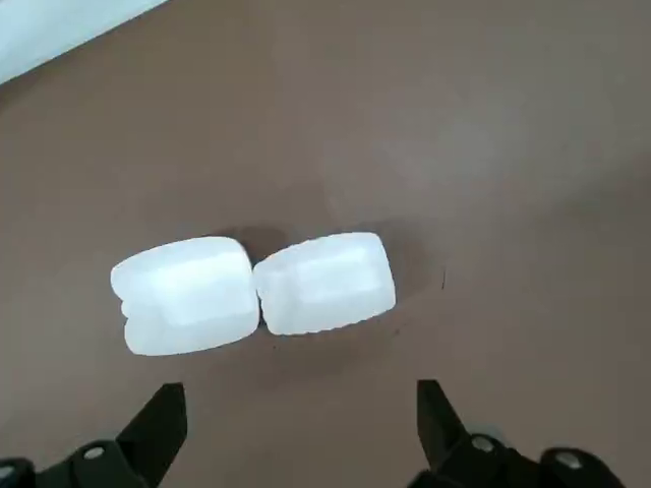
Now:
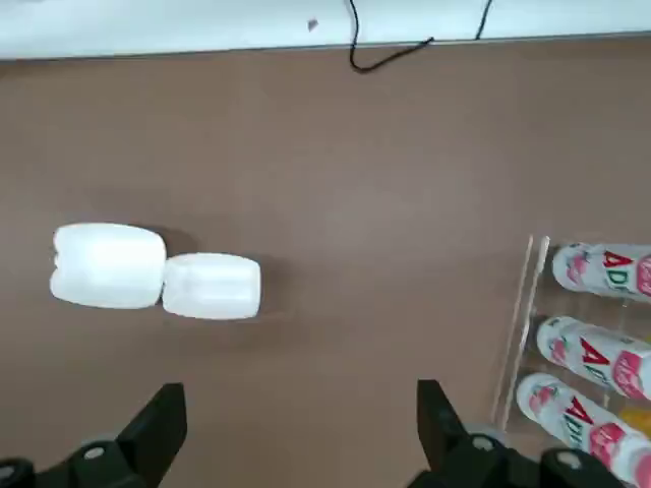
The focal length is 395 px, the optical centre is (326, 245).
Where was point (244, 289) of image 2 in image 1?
[368, 274]
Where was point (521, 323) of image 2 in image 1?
out of view
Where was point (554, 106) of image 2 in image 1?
out of view
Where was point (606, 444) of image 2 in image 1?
out of view
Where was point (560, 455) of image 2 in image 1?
on the gripper
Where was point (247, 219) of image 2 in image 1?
[338, 180]
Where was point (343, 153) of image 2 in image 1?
[441, 42]
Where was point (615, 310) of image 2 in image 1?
out of view
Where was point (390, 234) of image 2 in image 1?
[547, 134]
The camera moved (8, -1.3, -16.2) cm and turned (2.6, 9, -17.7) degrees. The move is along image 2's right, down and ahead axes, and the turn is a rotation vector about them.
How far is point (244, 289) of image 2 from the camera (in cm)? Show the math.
Match in image 1: (368, 274)
Lens distortion: small
With the camera's turn undone = (368, 274) rotated by (-2.6, -9, 17.7) degrees = (293, 294)
Shift in x = 293 - 244 = 49 px
Pixels from centre = 293 - 326 = -33 px
Depth = (focal length * move right - pixels from centre * move ahead) / shift = (395 * 8 - (-33) * (-16.2)) / 49 = (3160 - 534.6) / 49 = 2625.4 / 49 = 53.6 cm
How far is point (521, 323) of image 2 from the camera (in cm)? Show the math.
Match in image 1: out of view, so can't triangulate
Estimated depth: about 57.2 cm
